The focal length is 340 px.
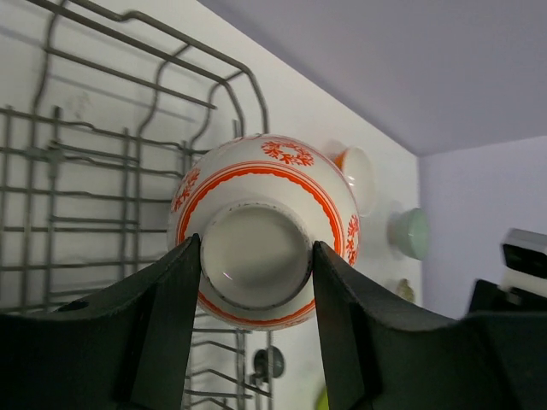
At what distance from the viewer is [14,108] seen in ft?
0.82

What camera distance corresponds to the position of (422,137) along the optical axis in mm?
784

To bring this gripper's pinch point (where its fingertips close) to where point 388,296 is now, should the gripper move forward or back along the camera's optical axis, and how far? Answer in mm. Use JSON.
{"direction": "back", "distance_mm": 63}

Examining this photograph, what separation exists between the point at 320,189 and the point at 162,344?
93 millimetres

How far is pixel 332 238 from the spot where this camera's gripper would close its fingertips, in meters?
0.03

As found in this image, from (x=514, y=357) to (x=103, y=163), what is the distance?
319 mm

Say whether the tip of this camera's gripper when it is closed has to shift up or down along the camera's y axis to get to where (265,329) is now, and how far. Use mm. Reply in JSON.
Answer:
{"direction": "down", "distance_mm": 44}

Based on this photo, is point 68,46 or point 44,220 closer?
point 44,220

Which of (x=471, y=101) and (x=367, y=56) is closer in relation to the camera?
(x=367, y=56)

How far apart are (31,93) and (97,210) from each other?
10.4cm

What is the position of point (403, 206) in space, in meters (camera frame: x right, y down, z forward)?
(0.325, -0.002, 0.823)

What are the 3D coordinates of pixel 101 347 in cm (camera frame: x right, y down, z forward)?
(-3.2, 2.6, 6.1)

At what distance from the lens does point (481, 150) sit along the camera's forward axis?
85.7cm

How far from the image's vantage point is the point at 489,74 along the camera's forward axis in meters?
0.52

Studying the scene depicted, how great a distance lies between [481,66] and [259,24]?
340mm

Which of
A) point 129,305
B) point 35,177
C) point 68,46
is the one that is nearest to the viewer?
point 129,305

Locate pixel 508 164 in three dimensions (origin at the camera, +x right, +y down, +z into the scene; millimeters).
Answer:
(581, -106, 814)

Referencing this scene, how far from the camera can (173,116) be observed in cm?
35.4

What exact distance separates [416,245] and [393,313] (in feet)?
2.44

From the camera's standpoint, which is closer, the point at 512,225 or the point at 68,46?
the point at 68,46

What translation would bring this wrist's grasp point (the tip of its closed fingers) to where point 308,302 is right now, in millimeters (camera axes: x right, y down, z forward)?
(23, 27, 8)

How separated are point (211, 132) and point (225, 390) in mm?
297

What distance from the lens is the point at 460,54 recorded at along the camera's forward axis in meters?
0.47

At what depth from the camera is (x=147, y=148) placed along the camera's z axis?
32.9cm

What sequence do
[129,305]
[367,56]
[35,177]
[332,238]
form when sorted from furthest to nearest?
[367,56], [35,177], [332,238], [129,305]

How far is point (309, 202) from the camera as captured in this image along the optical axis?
15.0 cm

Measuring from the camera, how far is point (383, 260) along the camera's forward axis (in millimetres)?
711
